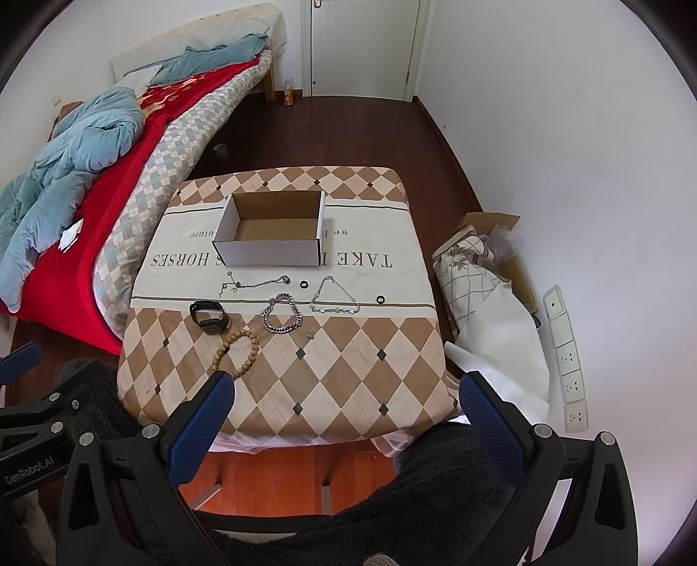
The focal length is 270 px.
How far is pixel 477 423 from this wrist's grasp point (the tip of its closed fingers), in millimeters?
66

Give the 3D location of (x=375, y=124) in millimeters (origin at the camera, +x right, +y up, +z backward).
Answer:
(199, 1180, -1570)

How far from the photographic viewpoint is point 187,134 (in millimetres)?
694

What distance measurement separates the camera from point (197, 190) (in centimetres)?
55.5

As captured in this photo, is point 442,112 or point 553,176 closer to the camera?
point 553,176

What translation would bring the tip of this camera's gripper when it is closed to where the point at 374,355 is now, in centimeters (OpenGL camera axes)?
(4.2, -5.1, -26.6)

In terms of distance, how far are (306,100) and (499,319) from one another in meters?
2.121

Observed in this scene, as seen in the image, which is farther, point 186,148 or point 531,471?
point 186,148

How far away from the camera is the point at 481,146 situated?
102.2 cm

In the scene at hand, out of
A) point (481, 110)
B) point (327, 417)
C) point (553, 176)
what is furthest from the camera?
point (481, 110)

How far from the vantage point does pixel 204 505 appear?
56.7 cm

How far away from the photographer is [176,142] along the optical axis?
2.161ft

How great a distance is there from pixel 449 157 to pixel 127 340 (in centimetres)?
168.8

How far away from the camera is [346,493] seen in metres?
0.637

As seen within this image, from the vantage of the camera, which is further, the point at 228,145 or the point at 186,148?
the point at 228,145

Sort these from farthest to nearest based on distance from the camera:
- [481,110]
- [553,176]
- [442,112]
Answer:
1. [442,112]
2. [481,110]
3. [553,176]

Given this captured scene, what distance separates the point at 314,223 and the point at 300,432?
0.374 meters

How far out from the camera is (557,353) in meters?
0.621

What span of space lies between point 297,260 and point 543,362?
71.4cm

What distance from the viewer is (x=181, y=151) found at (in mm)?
658

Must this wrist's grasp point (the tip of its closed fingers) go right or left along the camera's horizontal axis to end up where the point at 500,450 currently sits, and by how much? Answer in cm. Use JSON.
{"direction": "right", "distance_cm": 5.1}

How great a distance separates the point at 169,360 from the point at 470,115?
155.4 cm

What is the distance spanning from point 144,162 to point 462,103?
1511 millimetres

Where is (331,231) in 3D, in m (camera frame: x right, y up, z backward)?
(-0.028, 0.122, -0.502)

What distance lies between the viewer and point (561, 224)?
23.85 inches

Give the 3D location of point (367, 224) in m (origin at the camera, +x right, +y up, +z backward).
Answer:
(0.041, 0.142, -0.516)

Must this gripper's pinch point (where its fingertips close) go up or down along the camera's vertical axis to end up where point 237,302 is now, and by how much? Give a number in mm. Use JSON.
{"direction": "up", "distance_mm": 26}
